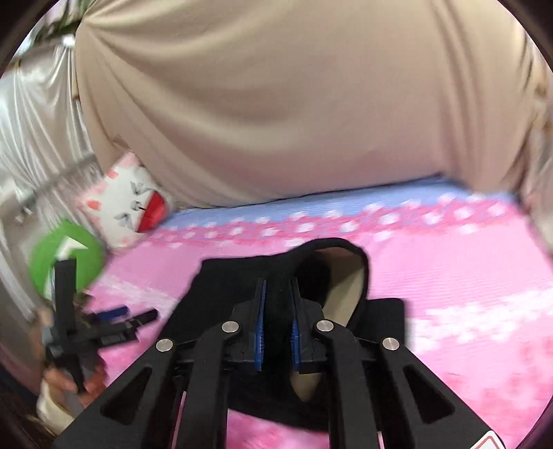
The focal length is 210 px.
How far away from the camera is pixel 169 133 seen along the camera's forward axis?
536 mm

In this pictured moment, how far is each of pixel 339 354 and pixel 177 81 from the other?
1.986 feet

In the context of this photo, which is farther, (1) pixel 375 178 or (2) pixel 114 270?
(2) pixel 114 270

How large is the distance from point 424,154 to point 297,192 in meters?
0.352

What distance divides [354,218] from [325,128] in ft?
0.680

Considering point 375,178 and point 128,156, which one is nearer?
point 375,178

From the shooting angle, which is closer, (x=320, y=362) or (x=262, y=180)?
(x=320, y=362)

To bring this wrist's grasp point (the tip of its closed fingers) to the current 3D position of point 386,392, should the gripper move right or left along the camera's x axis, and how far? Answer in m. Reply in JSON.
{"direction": "right", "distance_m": 0.034}

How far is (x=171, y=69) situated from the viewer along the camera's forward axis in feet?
1.209

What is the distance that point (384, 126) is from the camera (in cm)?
36.1

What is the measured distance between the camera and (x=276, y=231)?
0.515 meters

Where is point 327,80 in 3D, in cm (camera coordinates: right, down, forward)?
(9.5, -29.3, 32.7)

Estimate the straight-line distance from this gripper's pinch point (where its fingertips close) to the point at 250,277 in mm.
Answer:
256

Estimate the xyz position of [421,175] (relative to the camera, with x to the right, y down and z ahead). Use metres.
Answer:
(0.359, -0.145, 0.436)

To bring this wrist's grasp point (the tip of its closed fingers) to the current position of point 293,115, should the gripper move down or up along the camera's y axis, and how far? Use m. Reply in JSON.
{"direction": "up", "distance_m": 0.282}

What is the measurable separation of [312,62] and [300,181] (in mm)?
297

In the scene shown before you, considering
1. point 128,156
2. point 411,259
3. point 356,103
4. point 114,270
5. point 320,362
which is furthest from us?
point 128,156

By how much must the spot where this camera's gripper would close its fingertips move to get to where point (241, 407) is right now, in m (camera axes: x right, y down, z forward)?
(-0.044, 0.171, 0.060)

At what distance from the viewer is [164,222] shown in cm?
83.7

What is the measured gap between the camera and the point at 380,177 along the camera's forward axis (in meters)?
0.470

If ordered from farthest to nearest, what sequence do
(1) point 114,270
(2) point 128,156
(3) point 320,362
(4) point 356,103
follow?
(2) point 128,156 → (1) point 114,270 → (4) point 356,103 → (3) point 320,362

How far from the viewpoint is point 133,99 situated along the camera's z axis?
18.84 inches

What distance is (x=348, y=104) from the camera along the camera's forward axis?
13.81 inches

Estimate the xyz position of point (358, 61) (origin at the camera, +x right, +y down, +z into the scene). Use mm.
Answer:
(150, -323, 284)

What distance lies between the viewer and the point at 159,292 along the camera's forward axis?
0.432 m

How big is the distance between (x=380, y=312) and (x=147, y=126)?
79.4cm

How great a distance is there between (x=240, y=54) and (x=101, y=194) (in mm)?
735
